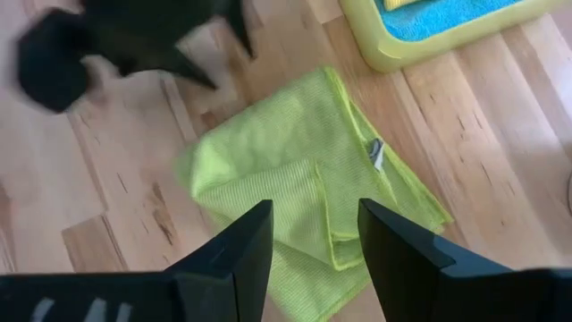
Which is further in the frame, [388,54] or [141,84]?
[141,84]

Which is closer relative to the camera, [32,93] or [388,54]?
[32,93]

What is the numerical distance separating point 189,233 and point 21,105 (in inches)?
7.05

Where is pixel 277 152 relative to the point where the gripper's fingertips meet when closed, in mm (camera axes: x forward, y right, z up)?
(123, -21, 26)

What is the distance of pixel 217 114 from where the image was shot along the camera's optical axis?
23.6 centimetres

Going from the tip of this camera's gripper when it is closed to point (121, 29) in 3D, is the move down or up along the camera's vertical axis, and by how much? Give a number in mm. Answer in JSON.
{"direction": "up", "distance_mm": 85}

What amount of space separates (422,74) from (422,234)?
199 mm

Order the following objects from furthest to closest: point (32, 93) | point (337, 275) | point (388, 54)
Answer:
1. point (337, 275)
2. point (388, 54)
3. point (32, 93)

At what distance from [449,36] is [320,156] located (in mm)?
118

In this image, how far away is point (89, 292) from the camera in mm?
35

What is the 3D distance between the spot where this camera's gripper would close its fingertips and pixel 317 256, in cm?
12.3

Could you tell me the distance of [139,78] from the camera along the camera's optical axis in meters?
0.24

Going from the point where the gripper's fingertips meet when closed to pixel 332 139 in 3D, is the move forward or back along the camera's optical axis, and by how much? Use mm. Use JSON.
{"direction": "forward", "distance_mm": 123}

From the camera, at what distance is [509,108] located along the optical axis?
232 millimetres

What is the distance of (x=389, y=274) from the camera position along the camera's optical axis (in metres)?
0.08

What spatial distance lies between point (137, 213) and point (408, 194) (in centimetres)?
21.7

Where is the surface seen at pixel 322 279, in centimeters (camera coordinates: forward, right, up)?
(22.4, 2.5, -9.1)

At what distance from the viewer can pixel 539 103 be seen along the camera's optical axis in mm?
232

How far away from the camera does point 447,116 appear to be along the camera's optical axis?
0.23m

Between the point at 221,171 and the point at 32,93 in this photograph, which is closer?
the point at 32,93

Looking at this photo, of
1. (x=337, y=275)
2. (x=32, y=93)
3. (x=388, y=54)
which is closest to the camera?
(x=32, y=93)

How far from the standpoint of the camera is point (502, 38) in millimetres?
236

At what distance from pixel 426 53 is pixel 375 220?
16.6cm

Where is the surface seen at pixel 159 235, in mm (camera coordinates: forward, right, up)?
(229, -104, -59)

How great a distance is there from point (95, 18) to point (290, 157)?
0.15 metres

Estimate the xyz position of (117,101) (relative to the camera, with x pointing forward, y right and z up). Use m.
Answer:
(0.238, -0.144, 0.050)

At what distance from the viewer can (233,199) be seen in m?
0.23
